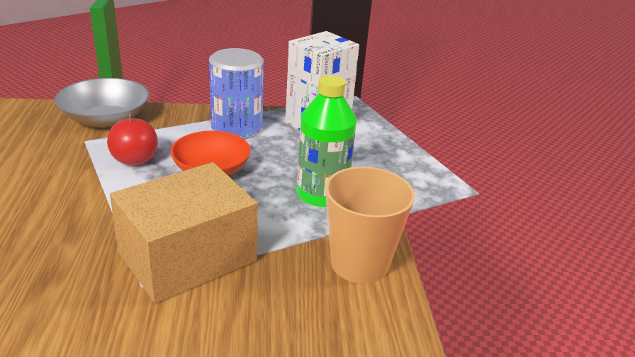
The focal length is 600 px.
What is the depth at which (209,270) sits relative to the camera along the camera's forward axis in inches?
23.21

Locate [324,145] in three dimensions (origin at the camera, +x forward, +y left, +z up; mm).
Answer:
(672, -8, 37)

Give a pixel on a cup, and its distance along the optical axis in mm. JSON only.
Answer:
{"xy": [363, 234], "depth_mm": 565}

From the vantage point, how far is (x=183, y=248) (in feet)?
1.821

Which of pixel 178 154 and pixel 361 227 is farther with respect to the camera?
pixel 178 154

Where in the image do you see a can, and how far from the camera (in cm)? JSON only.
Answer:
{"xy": [237, 91], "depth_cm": 79.7}

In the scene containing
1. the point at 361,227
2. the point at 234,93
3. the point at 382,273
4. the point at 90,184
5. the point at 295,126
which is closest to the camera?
the point at 361,227

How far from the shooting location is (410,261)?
646mm

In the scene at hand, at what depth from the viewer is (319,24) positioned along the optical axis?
201.5cm

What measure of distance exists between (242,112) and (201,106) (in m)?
0.134

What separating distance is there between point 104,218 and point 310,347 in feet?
0.954

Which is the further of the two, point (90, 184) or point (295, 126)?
point (295, 126)

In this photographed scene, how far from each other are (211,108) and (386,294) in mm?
384

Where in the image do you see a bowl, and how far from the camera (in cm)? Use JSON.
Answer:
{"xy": [211, 151], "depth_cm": 79.7}

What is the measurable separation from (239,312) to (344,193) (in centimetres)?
16.3

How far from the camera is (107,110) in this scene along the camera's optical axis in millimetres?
881

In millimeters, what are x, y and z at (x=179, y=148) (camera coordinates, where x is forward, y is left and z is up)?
(773, 179, 39)

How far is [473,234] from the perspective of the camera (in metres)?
2.258

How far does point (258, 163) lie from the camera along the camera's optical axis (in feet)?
2.599

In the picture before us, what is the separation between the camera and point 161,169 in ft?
2.503
